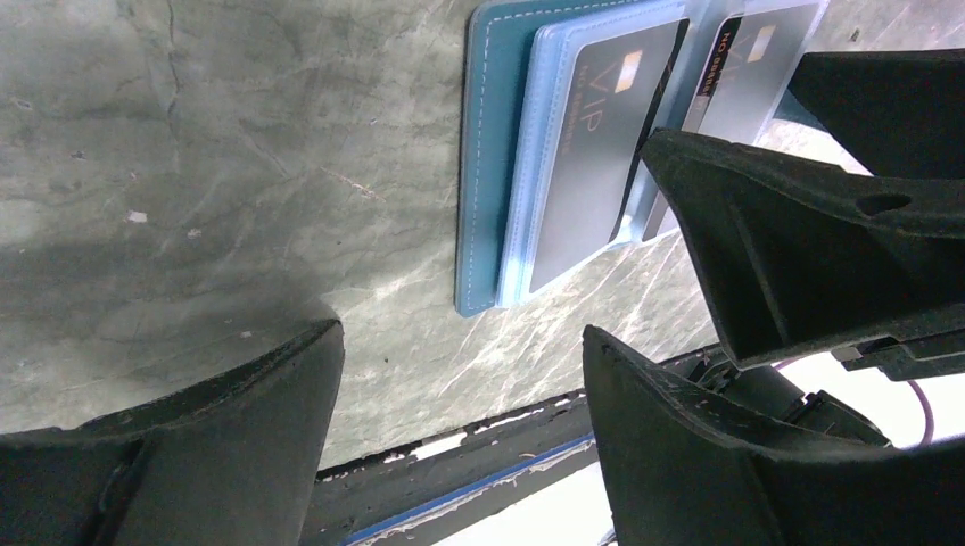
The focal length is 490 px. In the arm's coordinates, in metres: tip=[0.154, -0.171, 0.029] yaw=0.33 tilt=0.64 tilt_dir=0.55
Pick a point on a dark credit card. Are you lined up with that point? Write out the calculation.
Dark credit card: pixel (621, 73)
Spot straight below the gripper: (422, 290)
Error right in the image ≈ 0.060 m
Error up in the image ≈ 0.063 m
Image right, in the arm's axes = (cos(yaw), sin(yaw)) = (cos(0.33), sin(0.33)) = (0.946, 0.324)
Image up, in the arm's axes = (-sin(yaw), cos(yaw)) = (-0.324, 0.946)
Move = error right × image right + error up × image up = 0.060 × (0.946, 0.324) + 0.063 × (-0.324, 0.946) = (0.036, 0.079) m
New position = tip + move = (0.154, -0.171) + (0.036, 0.079) = (0.190, -0.092) m
Length of the move = √(0.036² + 0.079²) = 0.087 m
Lined up (within 0.02 m)? 0.087 ≥ 0.02, so no
